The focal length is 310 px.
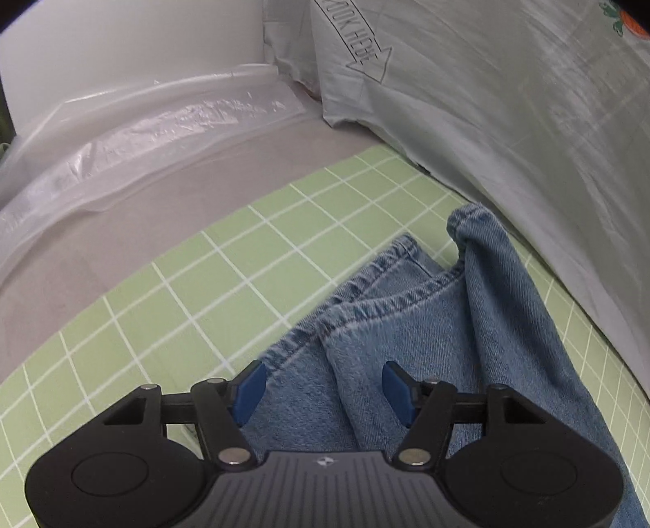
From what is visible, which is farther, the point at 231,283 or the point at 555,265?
the point at 555,265

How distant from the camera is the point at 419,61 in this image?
0.273 meters

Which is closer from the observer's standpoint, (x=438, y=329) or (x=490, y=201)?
(x=438, y=329)

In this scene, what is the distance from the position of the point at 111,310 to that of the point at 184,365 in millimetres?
72

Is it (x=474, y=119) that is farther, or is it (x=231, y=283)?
(x=474, y=119)

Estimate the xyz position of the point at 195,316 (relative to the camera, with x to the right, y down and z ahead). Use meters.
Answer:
(-0.085, 0.033, 0.186)

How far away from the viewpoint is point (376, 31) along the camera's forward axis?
27.9cm

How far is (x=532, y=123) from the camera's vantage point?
226 millimetres

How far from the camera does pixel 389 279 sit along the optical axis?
0.212 m

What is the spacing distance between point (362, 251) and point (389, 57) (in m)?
0.240

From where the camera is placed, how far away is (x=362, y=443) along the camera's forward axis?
138 millimetres

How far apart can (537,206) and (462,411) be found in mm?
279

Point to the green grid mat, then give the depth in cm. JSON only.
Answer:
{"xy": [182, 292], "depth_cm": 19.4}

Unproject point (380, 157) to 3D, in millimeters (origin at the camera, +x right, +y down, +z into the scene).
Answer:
(62, -121, 328)

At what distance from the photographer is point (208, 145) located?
11.60 inches

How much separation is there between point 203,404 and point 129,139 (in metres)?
0.317

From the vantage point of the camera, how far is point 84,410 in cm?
13.2

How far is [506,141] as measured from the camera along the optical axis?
0.256 meters
